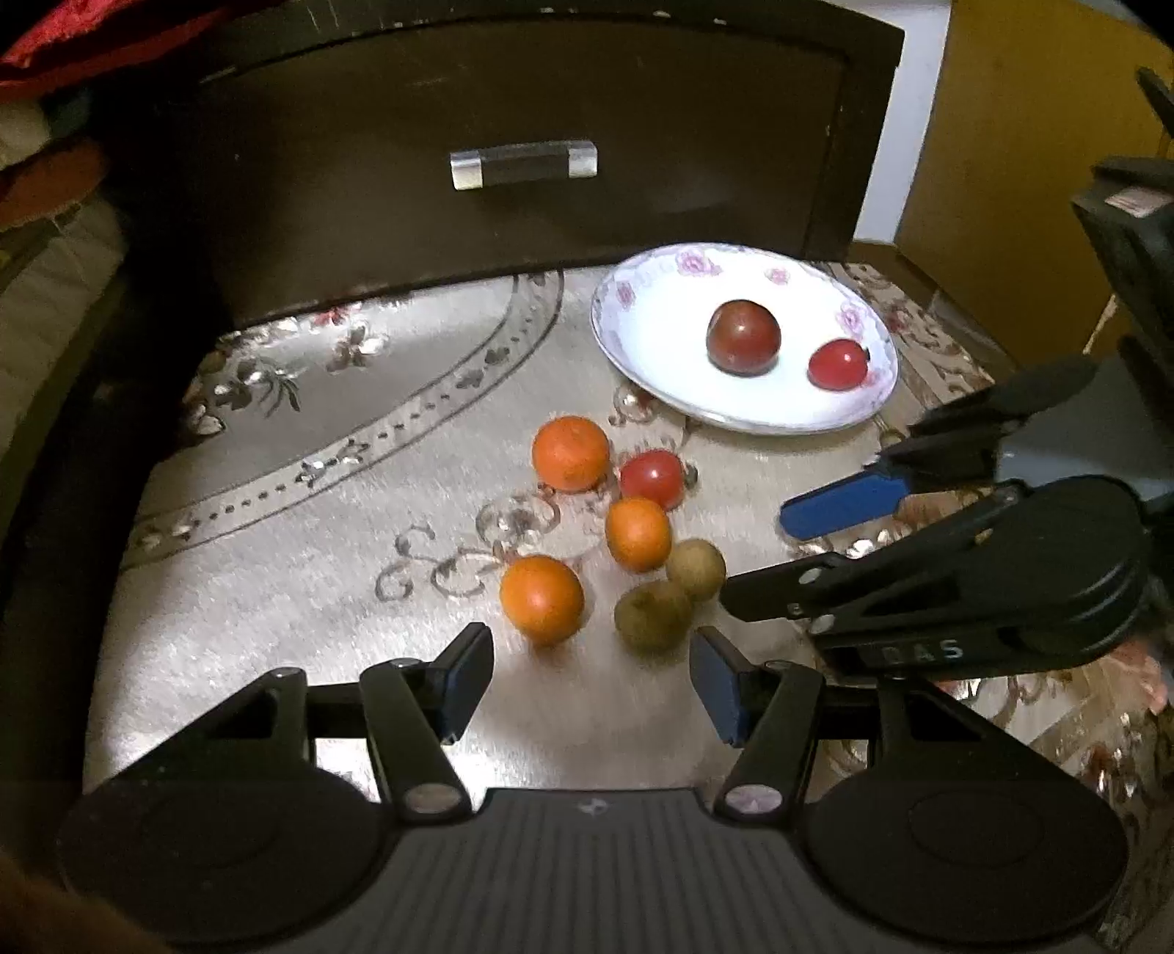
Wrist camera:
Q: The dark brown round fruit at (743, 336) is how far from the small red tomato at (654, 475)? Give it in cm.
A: 10.1 centimeters
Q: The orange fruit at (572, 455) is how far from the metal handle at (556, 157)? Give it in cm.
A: 19.5 centimeters
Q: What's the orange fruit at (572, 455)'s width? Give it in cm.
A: 3.5 centimeters
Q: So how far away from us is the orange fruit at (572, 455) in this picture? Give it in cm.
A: 24.0 centimeters
